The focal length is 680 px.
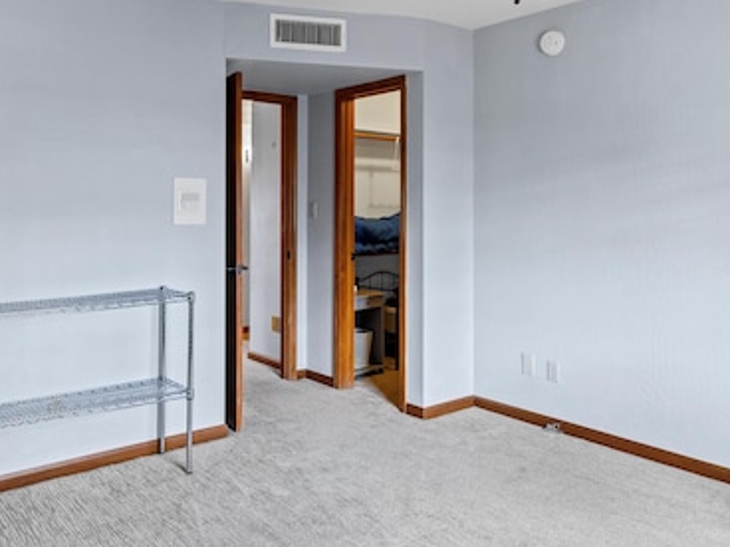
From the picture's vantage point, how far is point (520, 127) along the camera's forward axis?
393 cm

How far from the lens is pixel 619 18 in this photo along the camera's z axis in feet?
11.2

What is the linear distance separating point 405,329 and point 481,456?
976 mm

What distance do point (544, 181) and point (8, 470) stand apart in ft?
10.0

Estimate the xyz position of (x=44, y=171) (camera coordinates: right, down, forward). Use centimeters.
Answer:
(-145, -47, 300)

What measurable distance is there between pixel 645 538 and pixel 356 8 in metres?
2.88

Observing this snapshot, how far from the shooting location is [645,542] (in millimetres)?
2645

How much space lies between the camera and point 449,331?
13.7ft

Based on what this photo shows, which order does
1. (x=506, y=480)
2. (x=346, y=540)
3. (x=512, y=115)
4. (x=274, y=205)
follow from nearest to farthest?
(x=346, y=540) < (x=506, y=480) < (x=512, y=115) < (x=274, y=205)

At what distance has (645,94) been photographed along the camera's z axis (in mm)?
3341

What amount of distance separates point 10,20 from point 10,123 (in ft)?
1.48

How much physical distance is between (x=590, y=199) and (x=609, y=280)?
443mm

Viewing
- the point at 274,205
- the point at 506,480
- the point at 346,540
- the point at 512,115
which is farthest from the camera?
the point at 274,205

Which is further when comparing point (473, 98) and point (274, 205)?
point (274, 205)

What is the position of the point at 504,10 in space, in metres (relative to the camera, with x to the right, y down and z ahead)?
(0.79, -1.48, 3.73)

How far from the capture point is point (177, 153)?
3.41m

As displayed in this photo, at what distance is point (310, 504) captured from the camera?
291 centimetres

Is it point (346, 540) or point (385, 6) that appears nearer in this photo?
point (346, 540)

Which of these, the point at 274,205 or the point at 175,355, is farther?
the point at 274,205

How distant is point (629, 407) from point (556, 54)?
192 cm

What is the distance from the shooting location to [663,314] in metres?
3.38

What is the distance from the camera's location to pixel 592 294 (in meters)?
3.67

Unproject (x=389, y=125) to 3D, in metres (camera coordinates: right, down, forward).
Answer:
(0.22, -1.32, 5.95)
